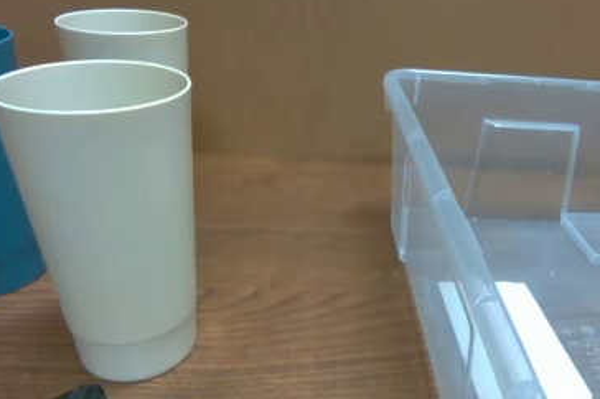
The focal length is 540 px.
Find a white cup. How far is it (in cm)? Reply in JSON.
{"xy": [91, 114], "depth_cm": 22.3}
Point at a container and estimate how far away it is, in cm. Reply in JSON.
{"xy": [590, 198], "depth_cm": 51.6}
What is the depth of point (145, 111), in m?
0.23
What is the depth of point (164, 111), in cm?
24.3
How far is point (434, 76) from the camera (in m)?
0.44
